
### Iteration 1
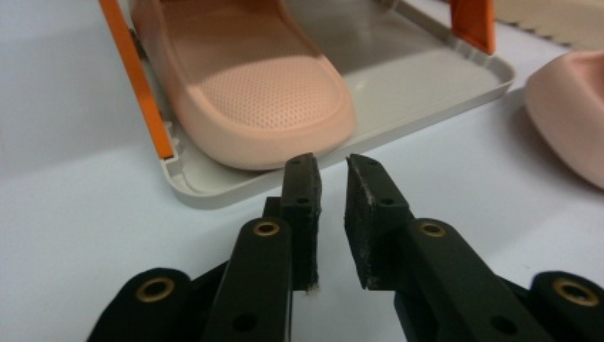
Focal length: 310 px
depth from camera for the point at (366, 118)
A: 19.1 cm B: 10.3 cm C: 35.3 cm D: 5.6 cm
A
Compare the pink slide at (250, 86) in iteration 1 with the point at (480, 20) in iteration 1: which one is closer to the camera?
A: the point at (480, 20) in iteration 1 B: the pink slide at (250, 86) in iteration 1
B
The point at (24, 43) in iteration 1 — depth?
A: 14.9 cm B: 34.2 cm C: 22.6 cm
C

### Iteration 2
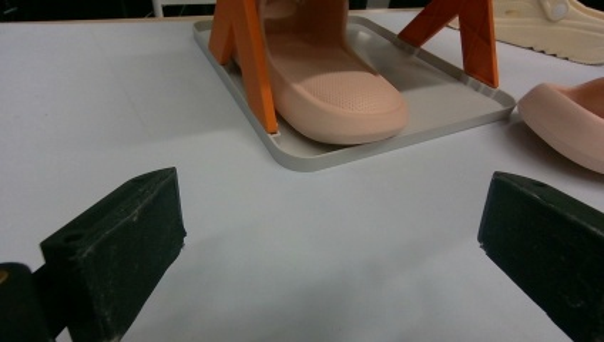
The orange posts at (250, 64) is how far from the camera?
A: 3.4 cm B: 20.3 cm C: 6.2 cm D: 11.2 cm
B

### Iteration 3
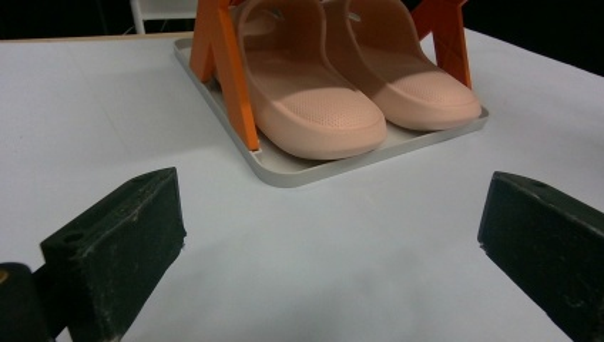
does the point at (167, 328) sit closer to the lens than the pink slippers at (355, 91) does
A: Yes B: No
A
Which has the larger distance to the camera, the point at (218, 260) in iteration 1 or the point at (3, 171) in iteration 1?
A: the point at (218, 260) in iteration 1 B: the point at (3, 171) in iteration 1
B
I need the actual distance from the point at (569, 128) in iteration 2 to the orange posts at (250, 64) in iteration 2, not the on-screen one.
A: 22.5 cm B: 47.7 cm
A
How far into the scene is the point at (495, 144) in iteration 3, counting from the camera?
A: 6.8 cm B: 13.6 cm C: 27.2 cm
C
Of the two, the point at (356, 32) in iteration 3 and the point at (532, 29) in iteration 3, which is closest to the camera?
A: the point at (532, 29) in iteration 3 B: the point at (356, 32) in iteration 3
B
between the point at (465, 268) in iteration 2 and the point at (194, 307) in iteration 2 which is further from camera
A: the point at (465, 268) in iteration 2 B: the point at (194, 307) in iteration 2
A
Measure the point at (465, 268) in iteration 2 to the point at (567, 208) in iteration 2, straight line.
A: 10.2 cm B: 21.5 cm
A
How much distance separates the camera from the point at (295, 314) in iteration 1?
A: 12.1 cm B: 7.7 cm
A
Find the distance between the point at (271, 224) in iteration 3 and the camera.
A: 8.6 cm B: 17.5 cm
B
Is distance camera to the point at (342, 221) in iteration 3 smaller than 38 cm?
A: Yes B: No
A
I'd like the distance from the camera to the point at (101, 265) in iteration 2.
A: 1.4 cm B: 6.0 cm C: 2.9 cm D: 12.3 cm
B
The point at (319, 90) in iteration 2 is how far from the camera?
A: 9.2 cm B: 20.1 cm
B
